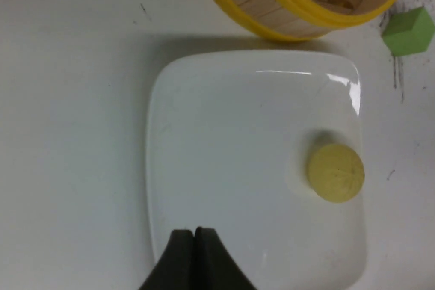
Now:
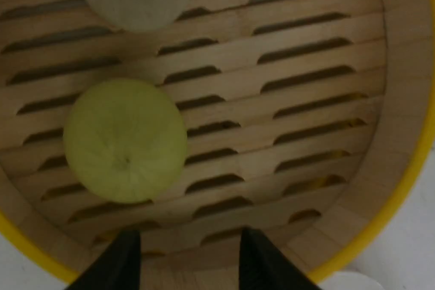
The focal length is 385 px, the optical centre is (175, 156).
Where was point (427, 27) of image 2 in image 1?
out of view
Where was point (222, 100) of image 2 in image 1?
out of view
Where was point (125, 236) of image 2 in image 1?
on the gripper
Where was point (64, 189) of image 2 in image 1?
out of view
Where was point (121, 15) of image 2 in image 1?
out of view
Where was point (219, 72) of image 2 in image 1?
out of view
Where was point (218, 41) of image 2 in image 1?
out of view
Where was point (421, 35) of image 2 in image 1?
out of view
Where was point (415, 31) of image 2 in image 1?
out of view
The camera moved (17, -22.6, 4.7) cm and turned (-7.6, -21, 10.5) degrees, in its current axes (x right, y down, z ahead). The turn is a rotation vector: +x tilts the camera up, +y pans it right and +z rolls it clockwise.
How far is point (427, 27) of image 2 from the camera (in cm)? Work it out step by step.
Same point in image 1: out of view, so can't triangulate
Depth ≈ 17.5 cm
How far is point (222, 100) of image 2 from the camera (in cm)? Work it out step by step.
Same point in image 1: out of view, so can't triangulate
Depth ≈ 20.5 cm
